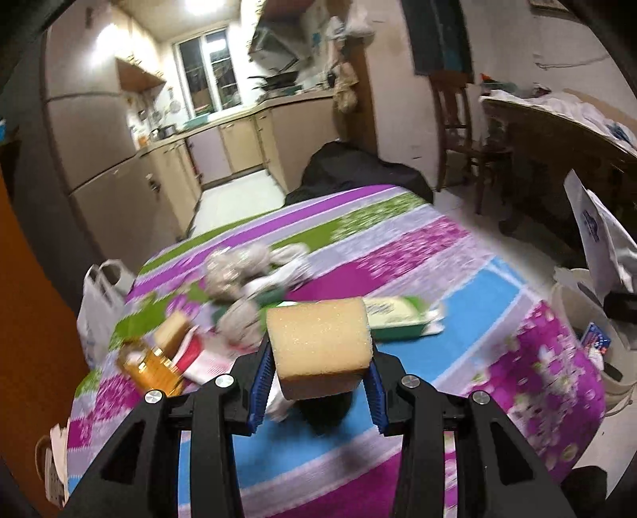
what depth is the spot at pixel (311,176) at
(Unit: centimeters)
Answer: Roughly 132.5 centimetres
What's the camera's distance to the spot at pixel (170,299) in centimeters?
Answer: Roughly 31.0 centimetres
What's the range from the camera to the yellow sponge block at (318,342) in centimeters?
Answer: Roughly 8.9 centimetres
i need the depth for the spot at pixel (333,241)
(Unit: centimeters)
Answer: Roughly 34.7 centimetres
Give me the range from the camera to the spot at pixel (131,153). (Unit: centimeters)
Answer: Roughly 77.2 centimetres
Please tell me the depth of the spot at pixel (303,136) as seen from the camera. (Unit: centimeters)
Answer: Roughly 140.2 centimetres
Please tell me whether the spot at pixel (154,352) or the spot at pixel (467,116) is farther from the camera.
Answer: The spot at pixel (467,116)
